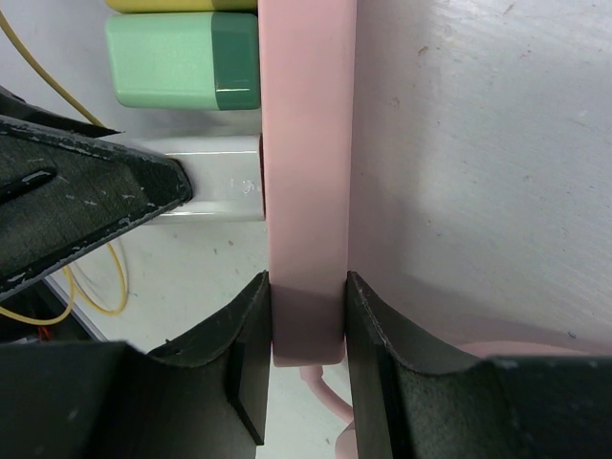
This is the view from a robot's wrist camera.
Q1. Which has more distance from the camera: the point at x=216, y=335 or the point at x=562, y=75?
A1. The point at x=562, y=75.

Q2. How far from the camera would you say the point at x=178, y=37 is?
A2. Approx. 10.8 cm.

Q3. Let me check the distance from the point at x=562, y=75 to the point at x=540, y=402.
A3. Approx. 10.7 cm.

